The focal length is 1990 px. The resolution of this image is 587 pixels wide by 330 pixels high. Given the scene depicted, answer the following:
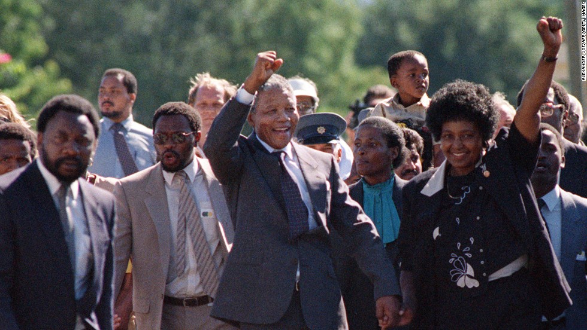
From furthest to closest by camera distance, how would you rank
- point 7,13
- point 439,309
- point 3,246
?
point 7,13, point 439,309, point 3,246

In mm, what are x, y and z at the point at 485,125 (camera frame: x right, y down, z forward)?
(1181, -241, 12234)

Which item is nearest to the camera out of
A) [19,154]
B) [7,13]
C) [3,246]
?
[3,246]

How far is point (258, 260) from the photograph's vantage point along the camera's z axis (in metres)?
12.3

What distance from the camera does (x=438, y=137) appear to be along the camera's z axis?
1257cm

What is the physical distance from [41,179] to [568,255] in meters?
4.23

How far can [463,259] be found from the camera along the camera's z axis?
11.8 m

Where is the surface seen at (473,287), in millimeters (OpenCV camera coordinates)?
(1058, 723, 11687)

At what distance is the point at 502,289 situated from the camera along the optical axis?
38.1 ft

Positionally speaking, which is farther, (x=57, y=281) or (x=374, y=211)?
(x=374, y=211)

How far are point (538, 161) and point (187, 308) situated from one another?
268cm

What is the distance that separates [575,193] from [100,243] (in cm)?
608

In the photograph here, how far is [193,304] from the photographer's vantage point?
1403 cm

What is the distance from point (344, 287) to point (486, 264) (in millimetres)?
3504

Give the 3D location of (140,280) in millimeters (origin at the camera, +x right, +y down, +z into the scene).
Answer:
(-1084, 817, 14094)

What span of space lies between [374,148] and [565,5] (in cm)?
982

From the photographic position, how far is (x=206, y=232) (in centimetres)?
1423

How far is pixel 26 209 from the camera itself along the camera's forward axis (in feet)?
34.2

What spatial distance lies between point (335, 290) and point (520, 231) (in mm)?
1532

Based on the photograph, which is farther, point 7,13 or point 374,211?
point 7,13

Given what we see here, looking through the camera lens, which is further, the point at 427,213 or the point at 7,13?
the point at 7,13

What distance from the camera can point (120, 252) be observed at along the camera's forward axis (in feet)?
46.6

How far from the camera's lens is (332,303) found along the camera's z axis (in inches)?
491
